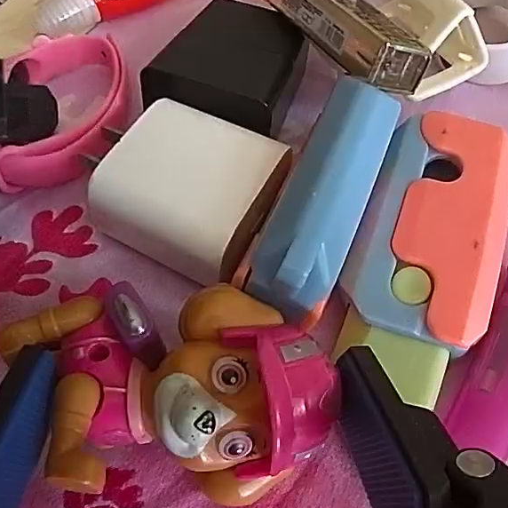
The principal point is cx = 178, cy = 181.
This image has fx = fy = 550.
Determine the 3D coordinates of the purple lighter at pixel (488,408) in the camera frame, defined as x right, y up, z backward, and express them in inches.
(2.9, -1.9, -4.4)

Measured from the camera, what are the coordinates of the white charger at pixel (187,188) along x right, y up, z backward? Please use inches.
(0.0, 0.2, -5.5)

